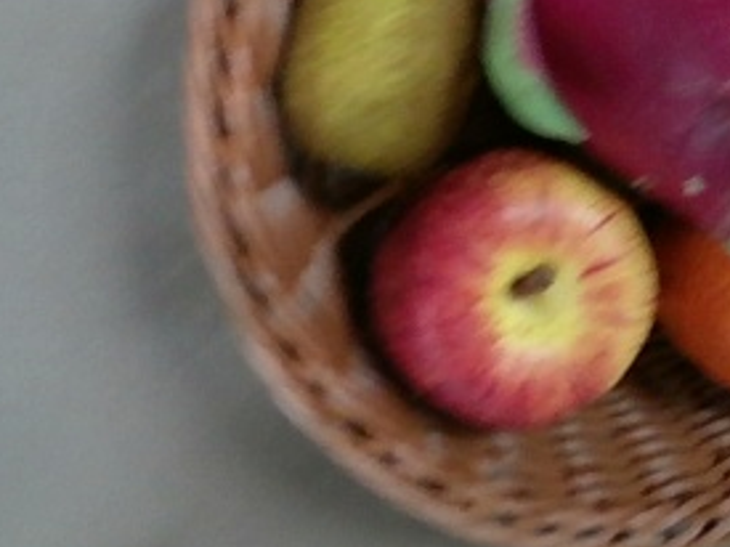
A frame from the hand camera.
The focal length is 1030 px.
more remote of the spot at pixel 226,317 and the spot at pixel 452,110: the spot at pixel 226,317
depth reading for the spot at pixel 534,325: 25.8 centimeters
front-most of the spot at pixel 521,17, the spot at pixel 516,489: the spot at pixel 521,17
the spot at pixel 521,341 distance from viewpoint: 25.8 centimeters
